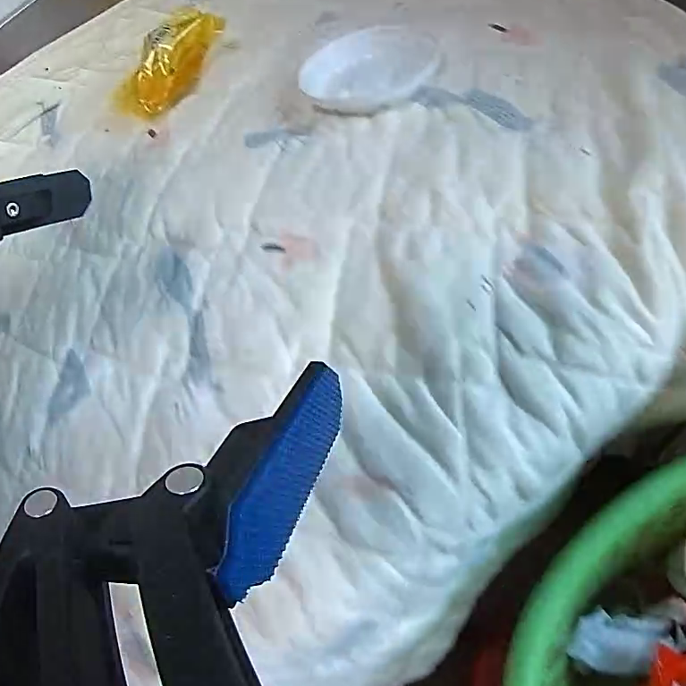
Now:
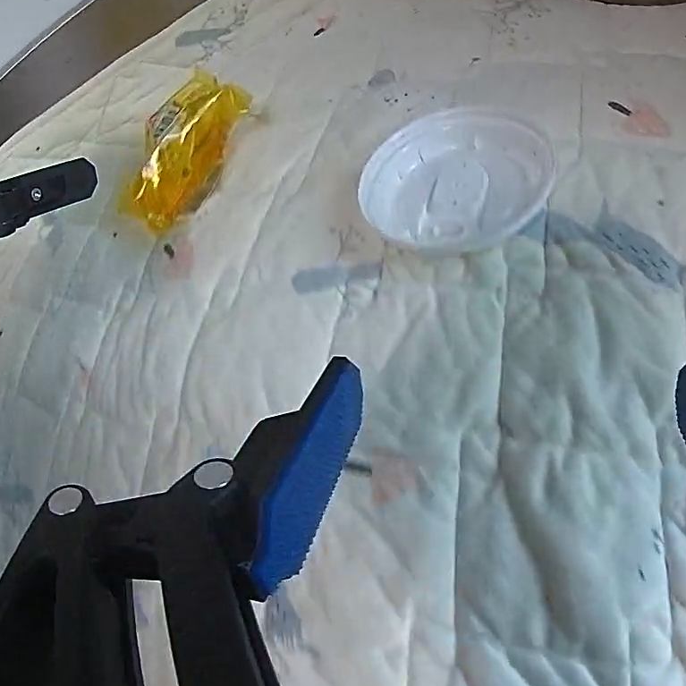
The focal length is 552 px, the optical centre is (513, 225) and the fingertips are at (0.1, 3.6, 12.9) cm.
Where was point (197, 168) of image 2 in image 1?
[180, 72]
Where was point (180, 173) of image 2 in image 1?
[168, 72]
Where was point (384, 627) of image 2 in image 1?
[274, 357]
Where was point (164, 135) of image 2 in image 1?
[158, 43]
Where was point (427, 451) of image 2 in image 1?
[326, 234]
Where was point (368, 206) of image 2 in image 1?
[304, 83]
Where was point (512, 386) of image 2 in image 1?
[392, 187]
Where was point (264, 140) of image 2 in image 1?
[231, 61]
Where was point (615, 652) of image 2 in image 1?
[447, 367]
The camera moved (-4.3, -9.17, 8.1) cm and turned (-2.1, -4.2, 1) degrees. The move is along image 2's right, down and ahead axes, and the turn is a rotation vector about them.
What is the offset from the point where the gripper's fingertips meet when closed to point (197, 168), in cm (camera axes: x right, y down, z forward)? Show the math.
Match in image 1: (180, 72)
Lens distortion: too large to triangulate
Depth by eye ≈ 28.6 cm
Right of the camera ≈ -18.6 cm
Down from the camera ≈ -3.3 cm
From the fingertips = (right, down, depth) - fingertips = (-18.6, -3.3, 28.6) - (0.1, 3.6, 12.9) = (-18.7, -6.9, 15.7) cm
Between the fingers? no
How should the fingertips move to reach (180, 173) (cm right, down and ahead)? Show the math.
Match in image 1: (168, 72)
Lens distortion: too large to triangulate
Depth by eye ≈ 27.3 cm
Right of the camera ≈ -19.0 cm
Down from the camera ≈ -2.9 cm
From the fingertips = (right, down, depth) - fingertips = (-19.0, -2.9, 27.3) - (0.1, 3.6, 12.9) = (-19.1, -6.5, 14.4) cm
Between the fingers? no
